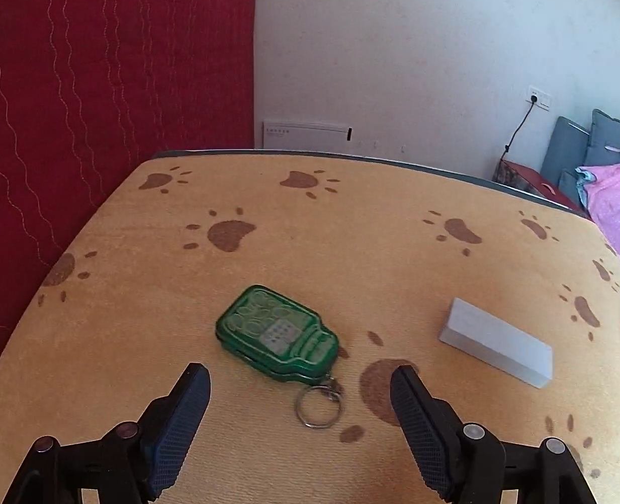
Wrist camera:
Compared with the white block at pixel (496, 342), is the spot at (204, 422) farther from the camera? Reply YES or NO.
NO.

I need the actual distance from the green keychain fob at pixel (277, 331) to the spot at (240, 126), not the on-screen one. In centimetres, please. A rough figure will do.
106 cm.

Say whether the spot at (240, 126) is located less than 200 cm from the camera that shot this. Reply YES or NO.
YES.

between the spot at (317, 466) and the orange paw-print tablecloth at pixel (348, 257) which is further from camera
The orange paw-print tablecloth at pixel (348, 257).

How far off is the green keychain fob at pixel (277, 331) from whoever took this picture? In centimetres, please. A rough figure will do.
16 cm.

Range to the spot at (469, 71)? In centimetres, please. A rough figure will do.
114 cm.

